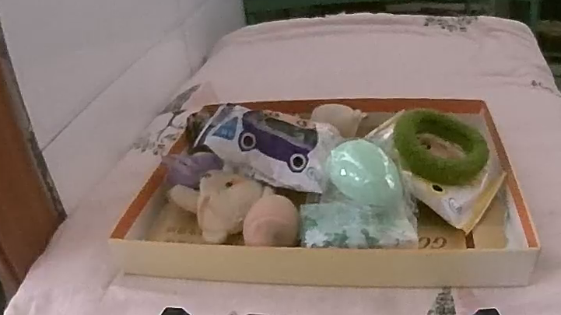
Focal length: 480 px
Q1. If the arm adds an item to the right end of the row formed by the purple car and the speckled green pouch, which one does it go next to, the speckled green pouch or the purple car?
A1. the speckled green pouch

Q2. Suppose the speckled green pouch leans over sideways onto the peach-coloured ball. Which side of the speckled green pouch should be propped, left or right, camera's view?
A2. left

